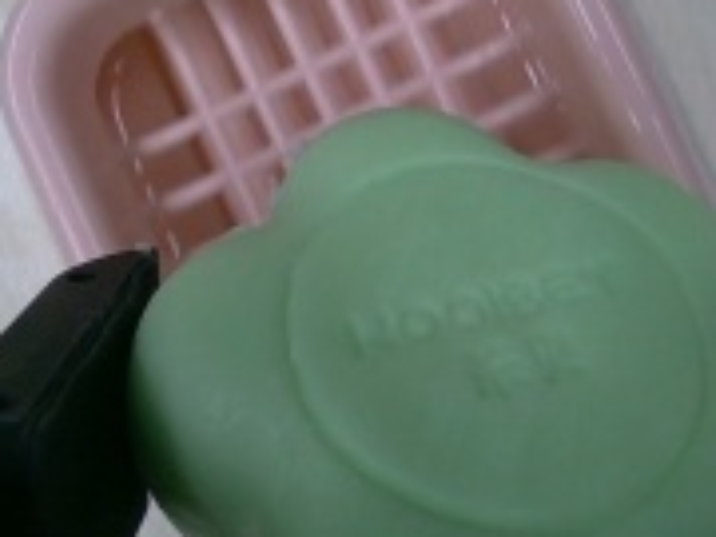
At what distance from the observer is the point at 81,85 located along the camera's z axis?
0.123 m

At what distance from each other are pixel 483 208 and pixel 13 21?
7.8 centimetres

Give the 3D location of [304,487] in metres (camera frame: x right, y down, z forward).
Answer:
(-0.004, 0.017, 0.067)

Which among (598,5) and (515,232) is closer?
(515,232)

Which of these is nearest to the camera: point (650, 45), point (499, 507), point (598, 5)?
point (499, 507)

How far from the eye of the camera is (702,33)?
149mm

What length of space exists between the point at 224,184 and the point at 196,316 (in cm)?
6.6

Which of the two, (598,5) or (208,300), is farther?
(598,5)

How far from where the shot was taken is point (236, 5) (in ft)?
0.437

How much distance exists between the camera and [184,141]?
0.442 feet

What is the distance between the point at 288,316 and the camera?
7.3 cm

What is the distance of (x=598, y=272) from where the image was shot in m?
0.073

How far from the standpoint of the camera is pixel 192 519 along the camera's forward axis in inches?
2.95

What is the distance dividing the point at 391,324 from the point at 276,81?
7.5 centimetres

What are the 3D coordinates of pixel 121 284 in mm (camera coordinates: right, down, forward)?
(-23, 2, 85)

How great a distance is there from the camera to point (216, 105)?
136 mm

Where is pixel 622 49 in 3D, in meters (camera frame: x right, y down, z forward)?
(0.037, -0.031, 0.120)

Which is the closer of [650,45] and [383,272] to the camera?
[383,272]

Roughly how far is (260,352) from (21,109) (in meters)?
0.068

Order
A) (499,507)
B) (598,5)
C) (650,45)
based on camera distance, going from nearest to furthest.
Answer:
(499,507), (598,5), (650,45)

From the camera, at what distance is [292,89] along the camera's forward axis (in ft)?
0.449

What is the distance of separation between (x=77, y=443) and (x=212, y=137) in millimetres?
73
